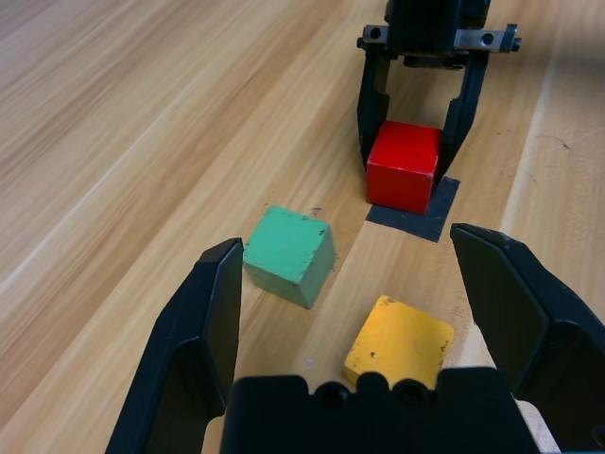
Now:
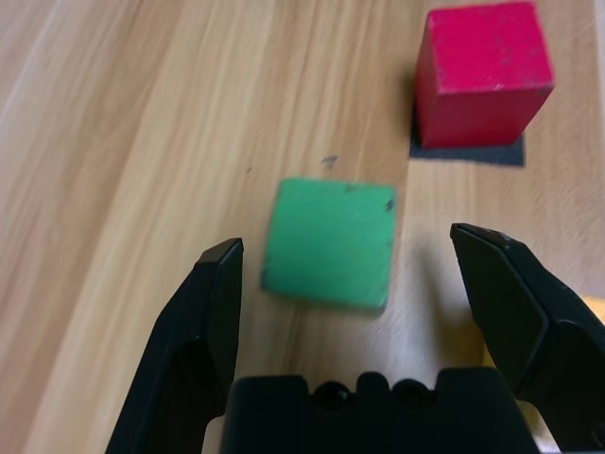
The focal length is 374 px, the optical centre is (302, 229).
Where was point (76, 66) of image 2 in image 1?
[189, 121]
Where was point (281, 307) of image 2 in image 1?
[254, 288]
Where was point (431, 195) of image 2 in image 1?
[370, 245]
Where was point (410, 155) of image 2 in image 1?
[366, 219]
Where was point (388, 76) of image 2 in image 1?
hidden
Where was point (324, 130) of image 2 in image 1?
[319, 191]
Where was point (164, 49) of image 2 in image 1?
[242, 122]
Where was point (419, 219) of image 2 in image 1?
[357, 258]
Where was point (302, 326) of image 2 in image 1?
[262, 302]
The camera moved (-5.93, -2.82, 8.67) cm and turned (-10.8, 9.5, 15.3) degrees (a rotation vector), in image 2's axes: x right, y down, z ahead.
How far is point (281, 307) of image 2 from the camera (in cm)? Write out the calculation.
In image 1: (254, 288)
Lens distortion: small
With the camera's turn undone = (254, 288) rotated by (10.8, -9.5, -15.3) degrees = (199, 238)
Parallax in x = 199 - 281 = -82 px
Pixels from centre = 199 - 302 = -103 px
Depth = (focal length * move right - pixels from centre * move ahead) / parallax = (374 * (-5.93) - (-103) * 8.67) / (-82) = (-2217.82 - (-893.01)) / (-82) = -1324.81 / (-82) = 16.2 cm
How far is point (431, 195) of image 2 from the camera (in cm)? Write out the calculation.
In image 1: (370, 245)
Lens distortion: small
With the camera's turn undone = (370, 245) rotated by (10.8, -9.5, -15.3) degrees = (301, 165)
Parallax in x = 301 - 431 = -130 px
Pixels from centre = 301 - 302 = -1 px
Depth = (focal length * move right - pixels from centre * move ahead) / parallax = (374 * (-5.93) - (-1) * 8.67) / (-130) = (-2217.82 - (-8.67)) / (-130) = -2209.15 / (-130) = 17.0 cm
